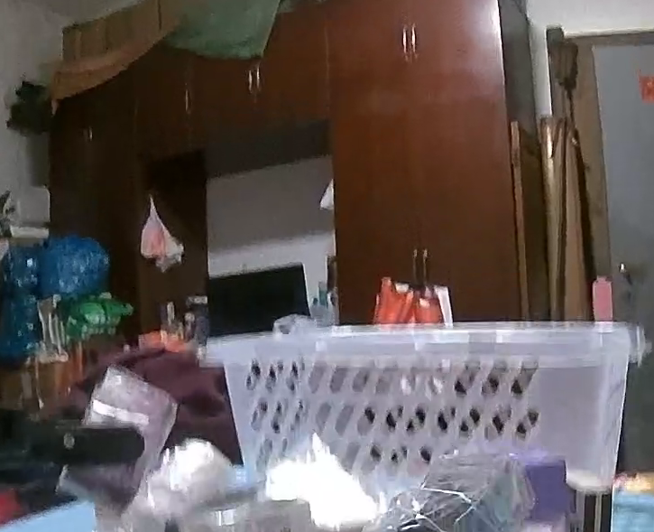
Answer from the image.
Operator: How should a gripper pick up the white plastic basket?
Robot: Grip it by the rim.
Operator: Seen from the camera, which is farther off, the spot at (28, 25) or the spot at (388, 306)?
Robot: The spot at (28, 25).
Operator: whats closer to the camera the spot at (621, 67) or the spot at (118, 301)
Robot: The spot at (621, 67).
Operator: Tell me the distance between the camera and the basket @ (428, 392). Write numbers in words.
Robot: Thirty-eight centimetres.
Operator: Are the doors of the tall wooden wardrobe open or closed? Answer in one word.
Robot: Closed
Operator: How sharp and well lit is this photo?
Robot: It is somewhat blurry and the room is dim, with some overexposed white items in the foreground.
